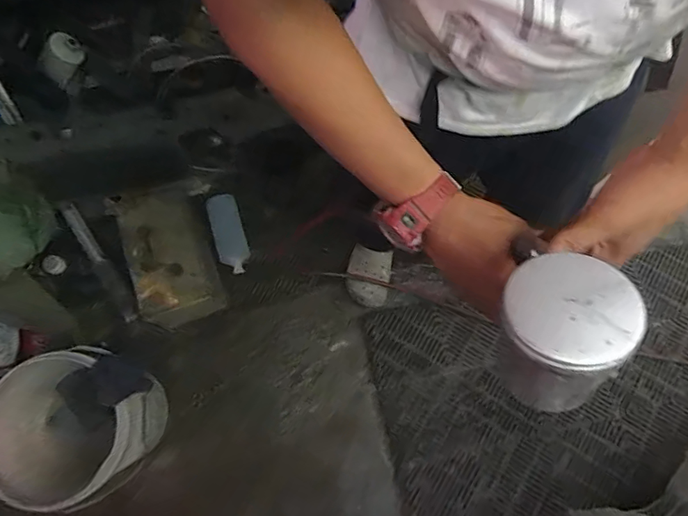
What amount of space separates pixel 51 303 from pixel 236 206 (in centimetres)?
48.0

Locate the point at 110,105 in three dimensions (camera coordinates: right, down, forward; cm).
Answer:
(-55.1, -36.0, 109.9)

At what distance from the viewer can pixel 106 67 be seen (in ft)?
3.671

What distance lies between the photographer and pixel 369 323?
4.063ft

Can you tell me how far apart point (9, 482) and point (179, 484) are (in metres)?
0.339

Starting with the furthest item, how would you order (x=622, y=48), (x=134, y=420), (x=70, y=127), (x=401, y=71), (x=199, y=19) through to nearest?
(x=199, y=19)
(x=70, y=127)
(x=134, y=420)
(x=401, y=71)
(x=622, y=48)

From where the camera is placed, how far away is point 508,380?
1.218 metres

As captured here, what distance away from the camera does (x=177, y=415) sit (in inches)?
44.73

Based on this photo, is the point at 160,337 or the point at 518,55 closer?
the point at 518,55

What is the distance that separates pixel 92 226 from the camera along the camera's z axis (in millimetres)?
1077

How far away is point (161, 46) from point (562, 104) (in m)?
0.987

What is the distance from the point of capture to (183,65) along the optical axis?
1176 mm

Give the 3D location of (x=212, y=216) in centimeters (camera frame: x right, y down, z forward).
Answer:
(-34.1, -10.7, 121.0)

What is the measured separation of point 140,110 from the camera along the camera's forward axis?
111.4 cm

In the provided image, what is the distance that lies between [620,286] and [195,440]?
1076 mm

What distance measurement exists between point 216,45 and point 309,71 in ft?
3.237

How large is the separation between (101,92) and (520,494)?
139.7 centimetres

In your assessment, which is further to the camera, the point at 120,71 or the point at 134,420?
the point at 120,71

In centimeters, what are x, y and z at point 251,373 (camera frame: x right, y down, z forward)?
(-23.8, 29.8, 119.6)

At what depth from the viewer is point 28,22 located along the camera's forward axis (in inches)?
41.28

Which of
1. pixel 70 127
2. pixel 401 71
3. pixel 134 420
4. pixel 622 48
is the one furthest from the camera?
pixel 70 127

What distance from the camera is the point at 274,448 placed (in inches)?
45.11

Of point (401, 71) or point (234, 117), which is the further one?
point (234, 117)
